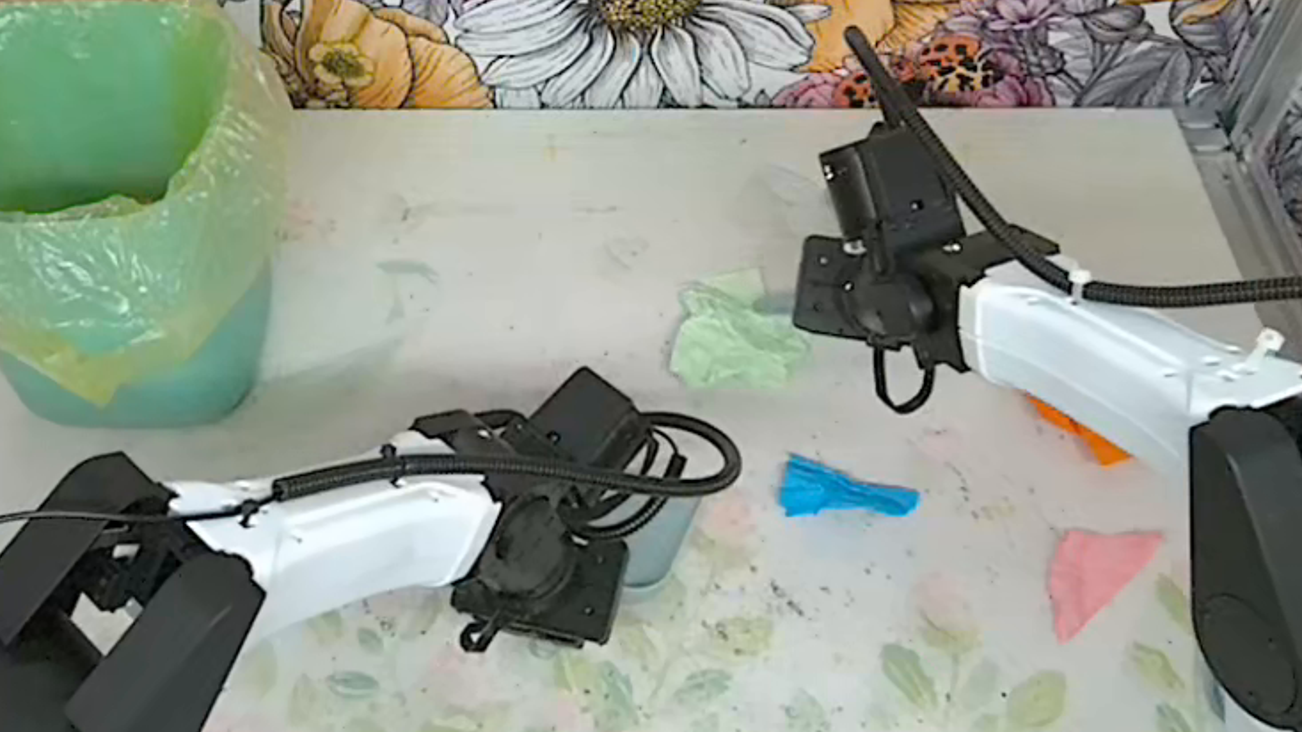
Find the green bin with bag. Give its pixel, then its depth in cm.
(70, 178), 106.0 cm
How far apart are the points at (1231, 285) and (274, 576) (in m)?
0.437
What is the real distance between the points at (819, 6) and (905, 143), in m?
0.426
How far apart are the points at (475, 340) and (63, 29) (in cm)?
38.8
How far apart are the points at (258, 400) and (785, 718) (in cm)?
45.3
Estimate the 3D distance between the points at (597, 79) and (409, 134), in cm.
18.1
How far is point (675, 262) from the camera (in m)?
1.112
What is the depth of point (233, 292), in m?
0.899
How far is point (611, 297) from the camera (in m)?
1.115
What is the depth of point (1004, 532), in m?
0.979
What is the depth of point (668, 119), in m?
1.249
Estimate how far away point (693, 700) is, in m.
0.896
